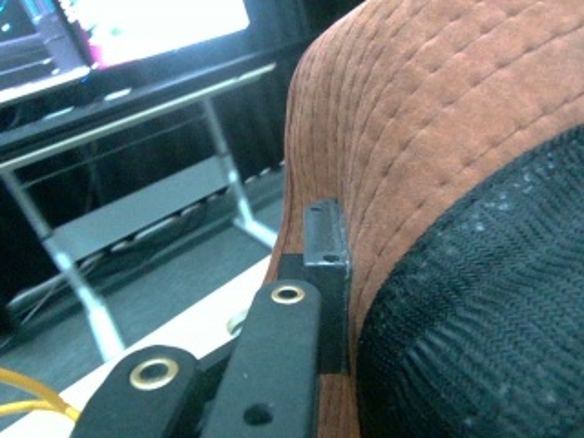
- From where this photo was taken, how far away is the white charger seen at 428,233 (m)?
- Not found.
- camera to point 400,156 distance pls
Report lengths in m.
- 0.08 metres.
- Distance from camera: which is greater, the brown outer cloth seen at 469,110 or point 225,95?
- Point 225,95.
